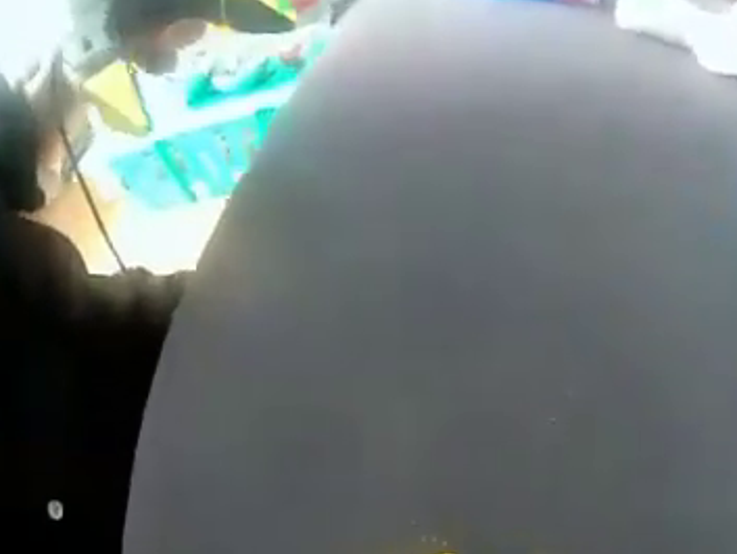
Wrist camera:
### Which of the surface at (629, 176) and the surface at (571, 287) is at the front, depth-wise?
The surface at (571, 287)

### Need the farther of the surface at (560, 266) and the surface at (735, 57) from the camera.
The surface at (735, 57)

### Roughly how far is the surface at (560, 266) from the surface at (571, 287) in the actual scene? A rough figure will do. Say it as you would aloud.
Eleven millimetres

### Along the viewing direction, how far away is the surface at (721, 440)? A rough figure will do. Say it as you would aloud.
One hundred eight millimetres

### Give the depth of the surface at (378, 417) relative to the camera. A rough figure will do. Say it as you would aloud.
One hundred forty-eight millimetres

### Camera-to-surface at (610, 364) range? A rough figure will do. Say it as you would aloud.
One hundred thirty-six millimetres

